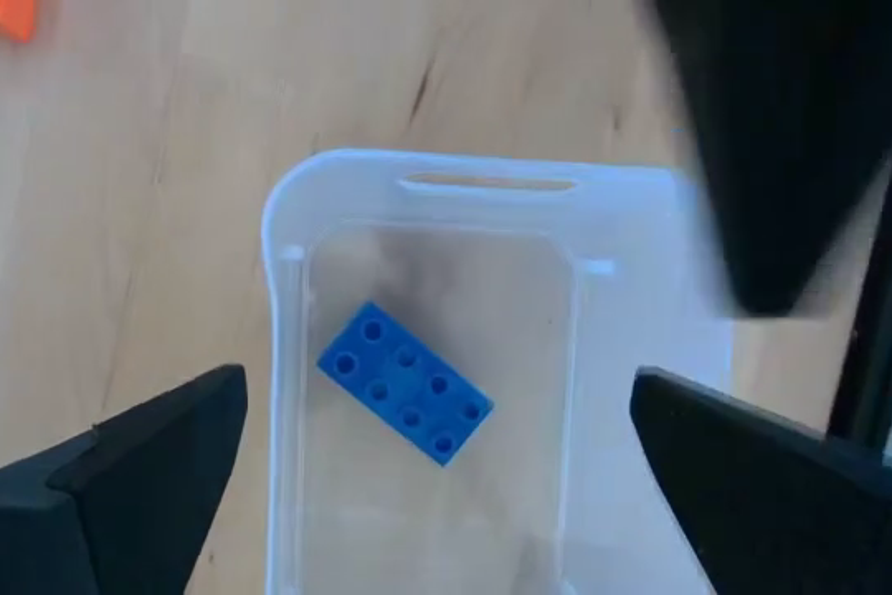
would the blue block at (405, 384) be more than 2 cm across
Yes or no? yes
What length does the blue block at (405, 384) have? 6.3 cm
